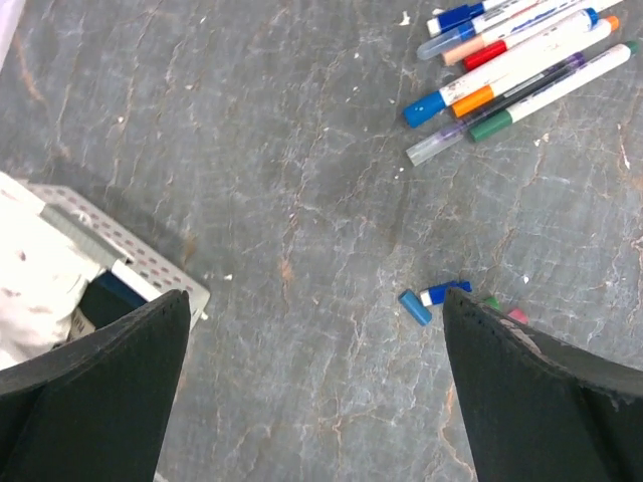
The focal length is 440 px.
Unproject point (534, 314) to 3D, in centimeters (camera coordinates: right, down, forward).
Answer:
(17.0, 5.9, 34.5)

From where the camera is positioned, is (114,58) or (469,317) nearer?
(469,317)

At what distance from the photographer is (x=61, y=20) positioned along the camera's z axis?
1.382 ft

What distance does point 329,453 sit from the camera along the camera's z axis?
402 millimetres

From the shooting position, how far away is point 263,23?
37.3 cm

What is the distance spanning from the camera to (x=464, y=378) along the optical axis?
125 mm

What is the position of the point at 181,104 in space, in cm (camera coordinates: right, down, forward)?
(-12.9, -12.6, 40.0)

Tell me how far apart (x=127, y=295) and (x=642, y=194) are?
15.94 inches

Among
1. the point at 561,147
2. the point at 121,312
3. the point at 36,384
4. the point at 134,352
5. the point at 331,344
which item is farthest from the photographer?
the point at 331,344

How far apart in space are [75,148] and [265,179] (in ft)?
0.677

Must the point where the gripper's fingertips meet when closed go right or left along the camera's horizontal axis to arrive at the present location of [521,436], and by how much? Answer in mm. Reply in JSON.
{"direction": "right", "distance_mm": 45}

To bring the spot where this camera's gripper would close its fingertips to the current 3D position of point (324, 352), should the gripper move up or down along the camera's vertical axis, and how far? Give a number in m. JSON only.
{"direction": "down", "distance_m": 0.082}

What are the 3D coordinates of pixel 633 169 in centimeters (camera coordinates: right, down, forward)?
(22.9, -5.3, 31.7)

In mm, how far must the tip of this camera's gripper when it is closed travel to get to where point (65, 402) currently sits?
85

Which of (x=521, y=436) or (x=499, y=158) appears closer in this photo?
(x=521, y=436)

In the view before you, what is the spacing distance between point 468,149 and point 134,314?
29.7 cm

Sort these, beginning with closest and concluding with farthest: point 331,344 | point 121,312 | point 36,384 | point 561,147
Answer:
point 36,384
point 561,147
point 121,312
point 331,344

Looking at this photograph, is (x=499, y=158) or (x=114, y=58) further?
(x=114, y=58)

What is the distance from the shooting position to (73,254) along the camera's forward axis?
34.4 cm

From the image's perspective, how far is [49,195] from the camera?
38.1 cm

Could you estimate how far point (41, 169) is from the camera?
446 millimetres

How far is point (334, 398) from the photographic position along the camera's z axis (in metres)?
0.395

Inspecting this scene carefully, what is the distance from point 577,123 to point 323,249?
0.724 ft

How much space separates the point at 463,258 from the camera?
1.159ft

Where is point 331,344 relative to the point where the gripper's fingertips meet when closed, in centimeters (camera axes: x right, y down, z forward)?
(1.1, 7.4, 24.0)

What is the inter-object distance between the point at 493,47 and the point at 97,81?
14.13 inches

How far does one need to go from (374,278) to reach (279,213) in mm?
101
